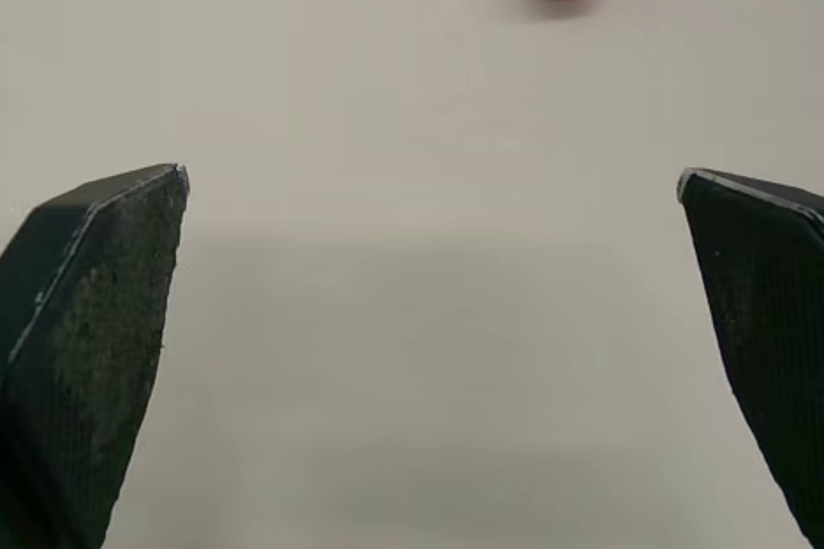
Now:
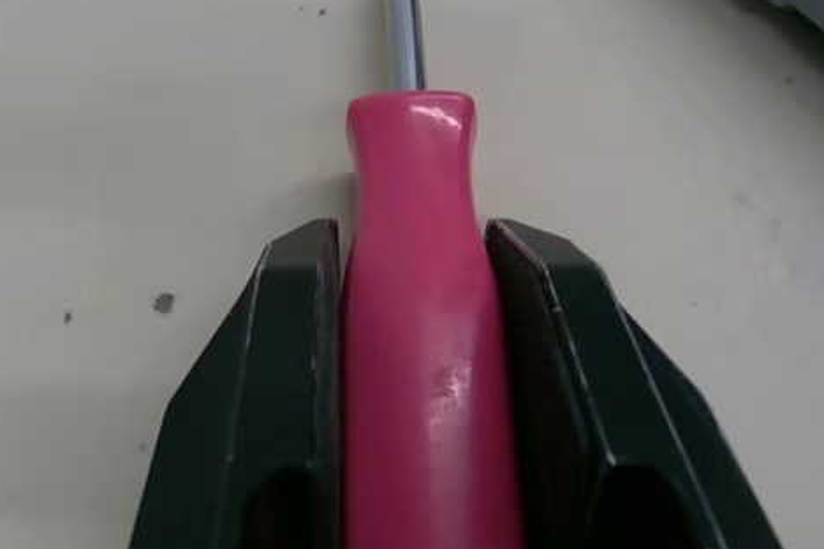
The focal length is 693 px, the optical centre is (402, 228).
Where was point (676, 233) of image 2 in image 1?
out of view
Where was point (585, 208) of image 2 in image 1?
out of view
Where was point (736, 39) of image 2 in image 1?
out of view
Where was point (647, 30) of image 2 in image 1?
out of view
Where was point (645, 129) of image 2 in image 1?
out of view
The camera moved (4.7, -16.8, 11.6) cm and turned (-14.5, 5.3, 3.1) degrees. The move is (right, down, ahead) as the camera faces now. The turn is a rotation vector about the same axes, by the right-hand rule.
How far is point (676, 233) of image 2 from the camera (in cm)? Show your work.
In image 1: out of view, so can't triangulate
Depth ~ 10.4 cm
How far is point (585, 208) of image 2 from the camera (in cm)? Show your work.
In image 1: out of view, so can't triangulate
Depth ~ 10.4 cm
